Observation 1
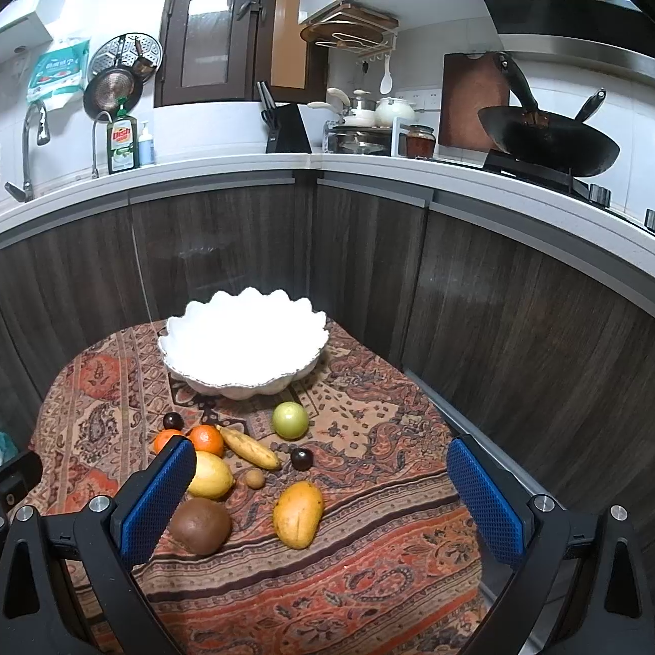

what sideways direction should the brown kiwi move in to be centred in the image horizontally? Right.
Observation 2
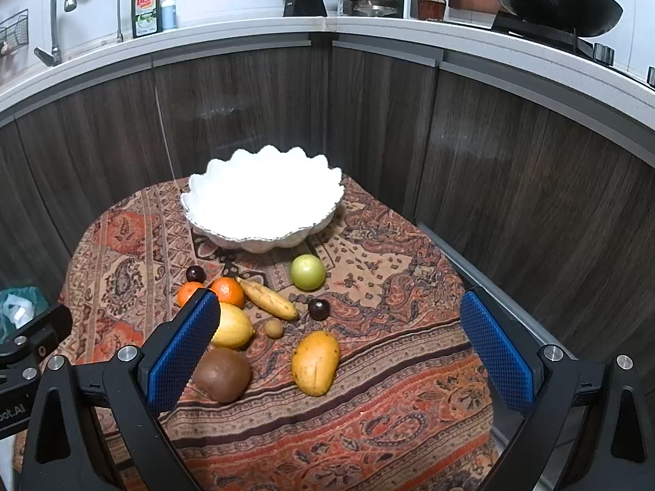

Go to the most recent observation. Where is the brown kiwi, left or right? Left.
